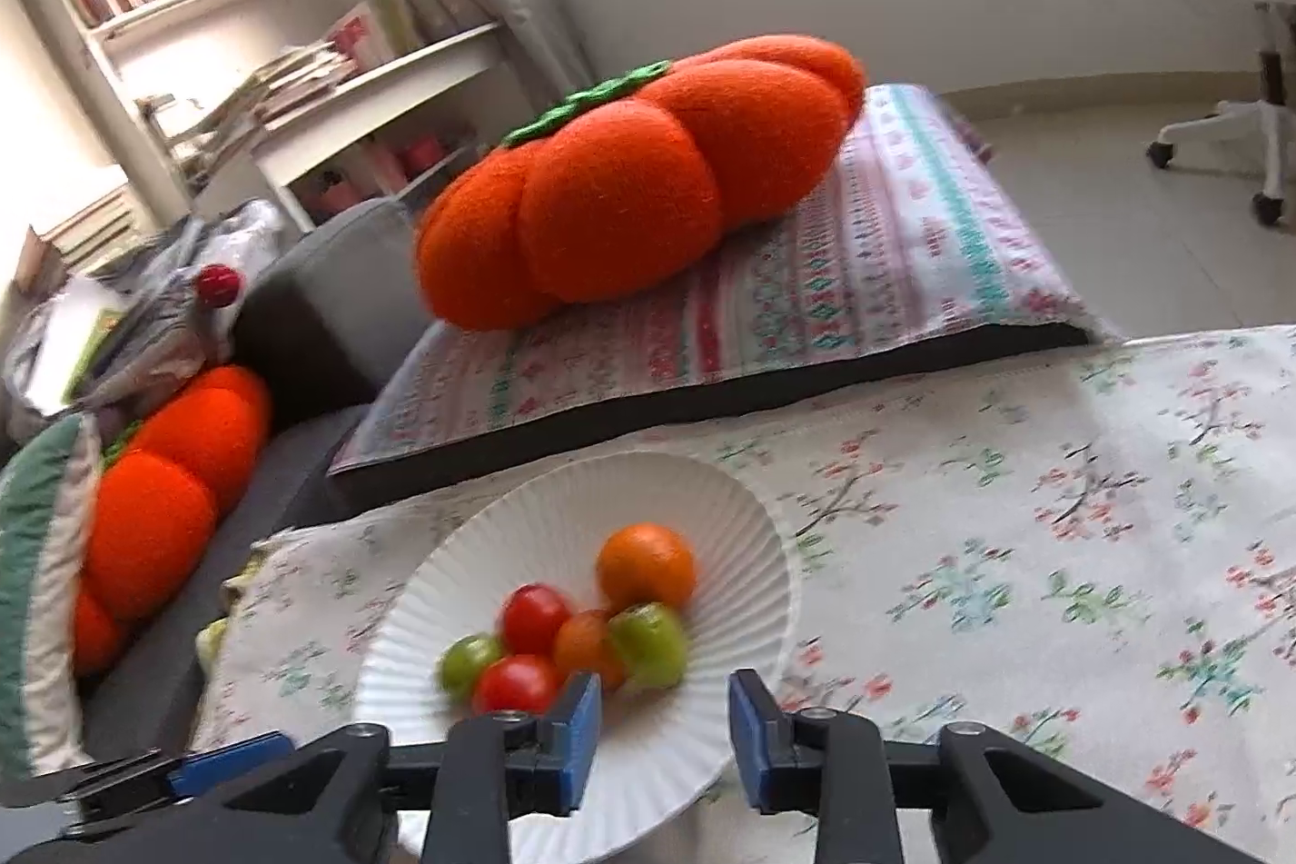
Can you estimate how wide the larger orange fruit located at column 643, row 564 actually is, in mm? Somewhere near 40 mm.
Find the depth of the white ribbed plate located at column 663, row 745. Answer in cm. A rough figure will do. Approximately 24 cm.
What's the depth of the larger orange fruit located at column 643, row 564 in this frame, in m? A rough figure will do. Looks like 0.27 m.
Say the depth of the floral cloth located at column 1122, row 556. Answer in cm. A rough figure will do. 23 cm or so.
